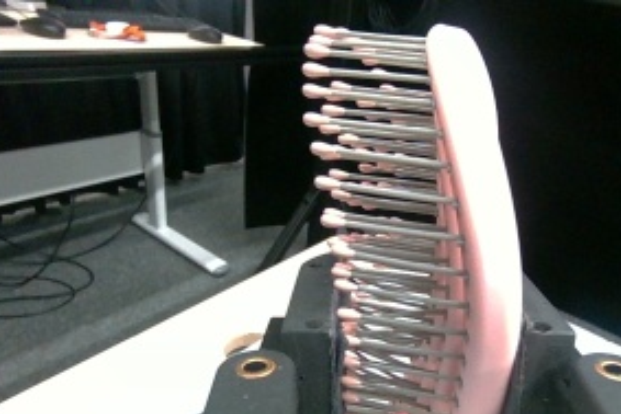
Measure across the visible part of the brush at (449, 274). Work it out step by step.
Real size ≈ 3.5 cm
Opposite edges: (334, 274), (521, 274)
Apparent size = 521 − 334 = 187 px
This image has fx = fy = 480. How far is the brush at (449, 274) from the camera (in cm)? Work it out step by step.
Distance from the camera = focal length × real size ÷ apparent size = 480 × 3.5 ÷ 187 = 9.0 cm
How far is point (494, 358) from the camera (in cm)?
7.7
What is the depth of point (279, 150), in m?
1.58
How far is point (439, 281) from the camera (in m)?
0.08
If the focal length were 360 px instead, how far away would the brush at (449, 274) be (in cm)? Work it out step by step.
Distance from the camera = focal length × real size ÷ apparent size = 360 × 3.5 ÷ 187 = 6.7 cm
